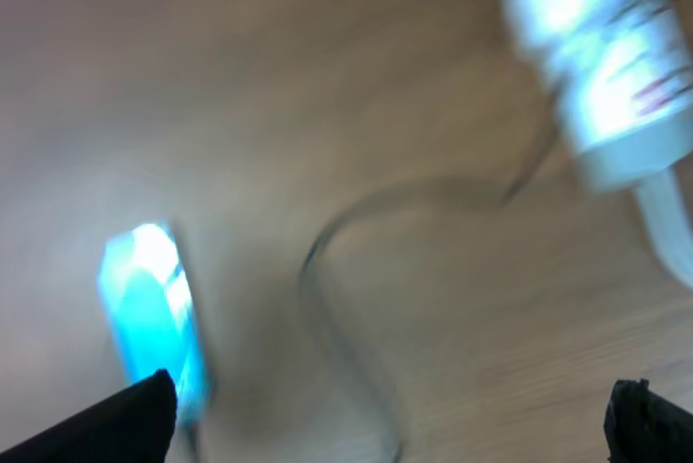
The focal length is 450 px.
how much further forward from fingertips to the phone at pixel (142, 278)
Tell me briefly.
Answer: 0.251 m in the pointing direction.
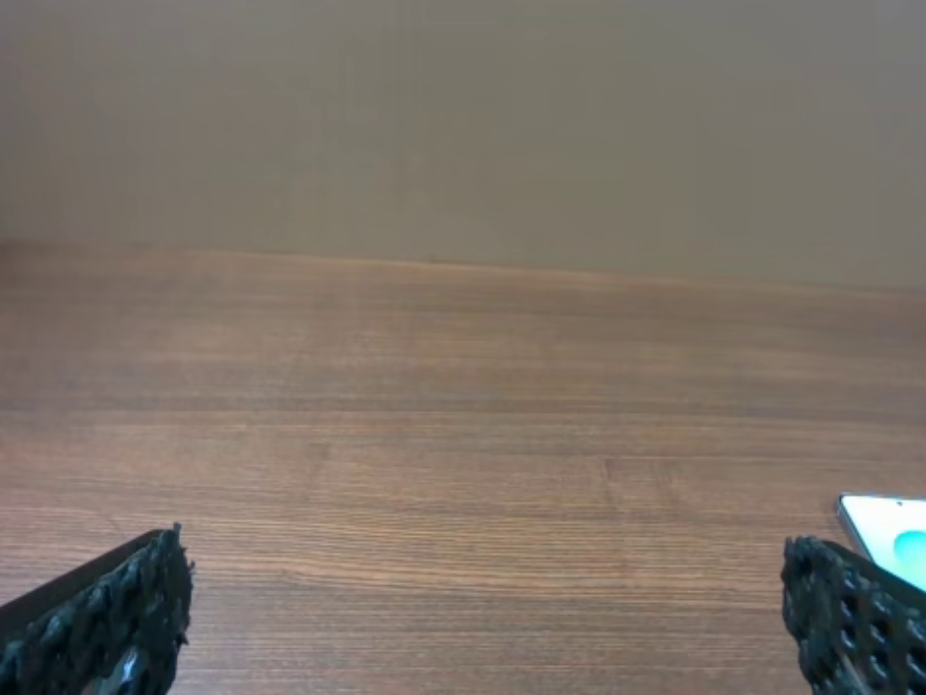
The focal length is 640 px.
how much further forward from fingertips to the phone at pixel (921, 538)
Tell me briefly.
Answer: 0.186 m in the pointing direction.
